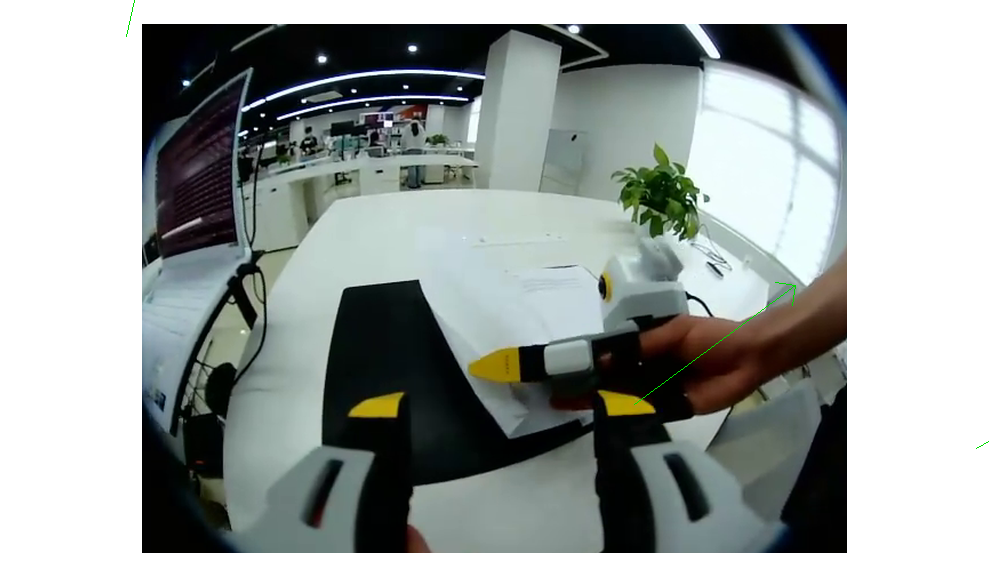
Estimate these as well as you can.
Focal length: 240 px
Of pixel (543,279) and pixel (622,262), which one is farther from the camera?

pixel (543,279)

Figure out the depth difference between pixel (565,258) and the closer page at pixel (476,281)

146 mm

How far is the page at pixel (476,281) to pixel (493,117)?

2788 mm

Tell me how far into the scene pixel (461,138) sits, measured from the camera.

6386 mm

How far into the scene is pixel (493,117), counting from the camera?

2330 mm

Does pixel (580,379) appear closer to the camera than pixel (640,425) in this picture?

no

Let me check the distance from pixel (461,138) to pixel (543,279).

7611 mm

